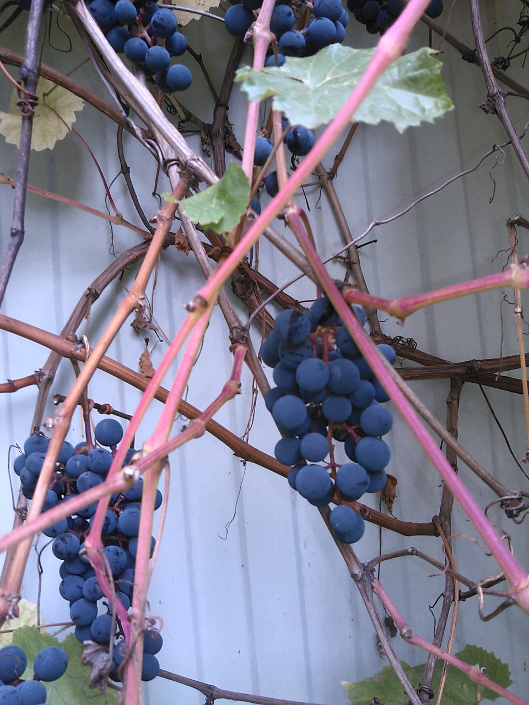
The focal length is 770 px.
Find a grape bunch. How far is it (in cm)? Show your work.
Pixel: (78, 526)
Opposite edges: (70, 443), (116, 678)
Span in the image = √((116 - 70)² + (678 - 443)²) = 239 px
Real span ≈ 13.6 cm
Depth = focal length × real span / span in the image = 770 × 13.6 / 239 = 43.8 cm
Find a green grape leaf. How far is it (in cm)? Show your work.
Pixel: (339, 80)
Opposite edges: (237, 80), (444, 91)
Span in the image = √((444 - 237)² + (91 - 80)²) = 207 px
Real span ≈ 8.8 cm
Depth = focal length × real span / span in the image = 770 × 8.8 / 207 = 32.7 cm
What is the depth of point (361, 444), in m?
0.370
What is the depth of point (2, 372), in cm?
55.8
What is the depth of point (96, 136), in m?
0.599
